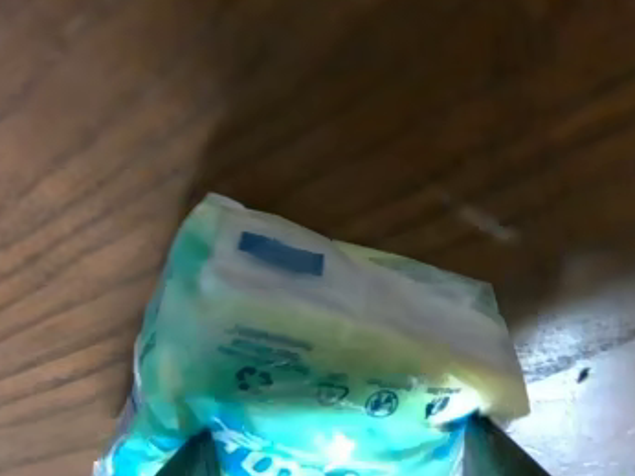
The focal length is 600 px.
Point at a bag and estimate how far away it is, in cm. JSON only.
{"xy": [325, 351], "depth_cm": 8.3}
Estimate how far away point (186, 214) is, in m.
0.099
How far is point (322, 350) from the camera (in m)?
0.083
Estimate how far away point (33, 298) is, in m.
0.118
